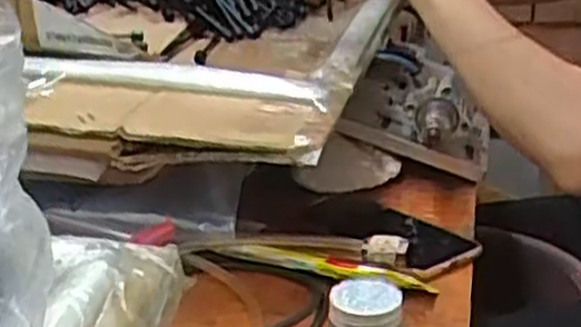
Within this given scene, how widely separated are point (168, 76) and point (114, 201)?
0.120 meters

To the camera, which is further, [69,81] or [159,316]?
[69,81]

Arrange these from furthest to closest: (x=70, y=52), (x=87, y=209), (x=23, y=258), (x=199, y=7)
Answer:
(x=199, y=7) → (x=70, y=52) → (x=87, y=209) → (x=23, y=258)

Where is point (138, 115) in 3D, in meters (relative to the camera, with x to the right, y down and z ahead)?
(-0.121, -0.039, 0.678)

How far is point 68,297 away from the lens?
336 millimetres

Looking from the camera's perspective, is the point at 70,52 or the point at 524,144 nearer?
the point at 524,144

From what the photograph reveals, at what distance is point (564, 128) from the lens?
0.651 meters

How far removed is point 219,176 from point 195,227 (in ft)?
0.154

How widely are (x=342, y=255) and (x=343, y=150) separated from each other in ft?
0.742

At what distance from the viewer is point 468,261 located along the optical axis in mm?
690

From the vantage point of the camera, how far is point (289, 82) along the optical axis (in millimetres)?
731

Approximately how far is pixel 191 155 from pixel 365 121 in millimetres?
301

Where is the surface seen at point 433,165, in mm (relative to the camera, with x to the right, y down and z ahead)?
(145, 2, 869)

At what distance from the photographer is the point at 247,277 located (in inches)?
26.68

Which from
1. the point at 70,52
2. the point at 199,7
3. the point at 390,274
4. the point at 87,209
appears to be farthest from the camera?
the point at 199,7

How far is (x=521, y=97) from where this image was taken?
68.1cm

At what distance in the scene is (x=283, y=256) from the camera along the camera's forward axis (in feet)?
2.213

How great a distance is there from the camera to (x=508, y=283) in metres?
1.096

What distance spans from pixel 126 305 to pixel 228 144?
28.5 centimetres

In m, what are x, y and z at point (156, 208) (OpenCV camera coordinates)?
(-0.113, 0.038, 0.712)

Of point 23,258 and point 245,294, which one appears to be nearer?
point 23,258

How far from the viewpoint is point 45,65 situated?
0.742 meters

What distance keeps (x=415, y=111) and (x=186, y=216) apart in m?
0.275
